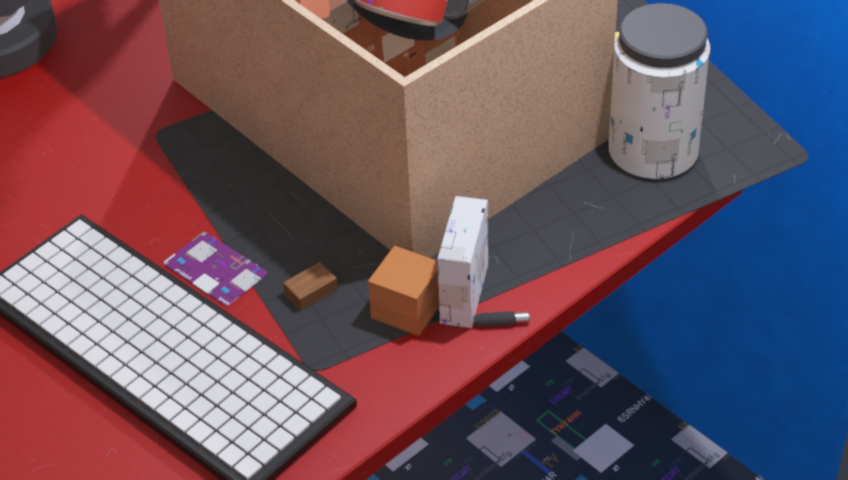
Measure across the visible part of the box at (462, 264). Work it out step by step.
Real span: about 11.3 cm
Edges: (455, 324), (470, 198)
Span in the image = sqrt((470 - 455)^2 + (324 - 198)^2) = 127 px
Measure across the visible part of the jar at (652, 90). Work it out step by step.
Real span: about 8.6 cm
Edges: (612, 86), (704, 96)
Span in the image = sqrt((704 - 612)^2 + (96 - 86)^2) = 93 px
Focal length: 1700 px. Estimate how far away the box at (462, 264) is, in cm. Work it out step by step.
Depth = focal length * real span / span in the image = 1700 * 11.3 / 127 = 151.3 cm
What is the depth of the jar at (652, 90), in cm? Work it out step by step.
Depth = focal length * real span / span in the image = 1700 * 8.6 / 93 = 157.2 cm
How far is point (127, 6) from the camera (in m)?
1.88
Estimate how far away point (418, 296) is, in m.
1.49
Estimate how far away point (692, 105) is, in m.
1.59
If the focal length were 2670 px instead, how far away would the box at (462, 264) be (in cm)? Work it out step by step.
Depth = focal length * real span / span in the image = 2670 * 11.3 / 127 = 237.6 cm
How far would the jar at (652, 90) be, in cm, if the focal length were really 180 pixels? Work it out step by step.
Depth = focal length * real span / span in the image = 180 * 8.6 / 93 = 16.6 cm
